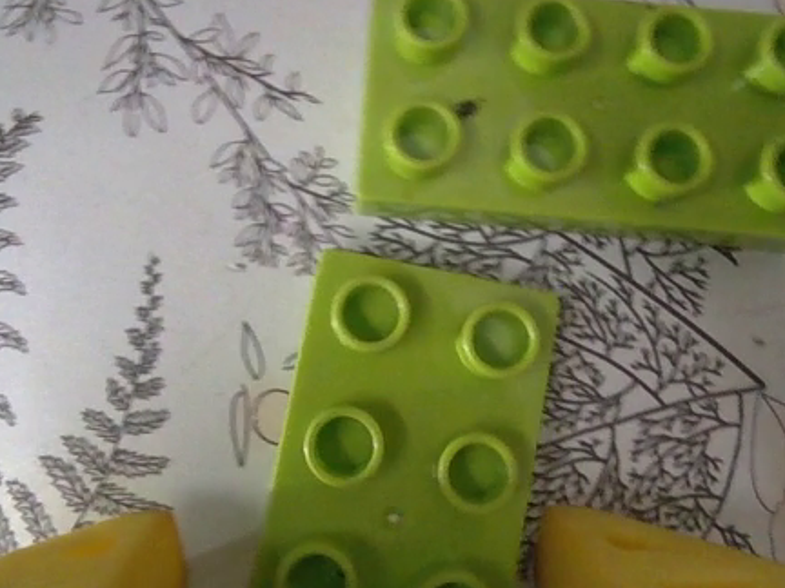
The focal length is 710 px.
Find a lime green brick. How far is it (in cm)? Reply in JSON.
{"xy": [400, 458], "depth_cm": 8.7}
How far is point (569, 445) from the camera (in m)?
0.097
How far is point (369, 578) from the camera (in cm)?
8.5
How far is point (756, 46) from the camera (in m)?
0.095
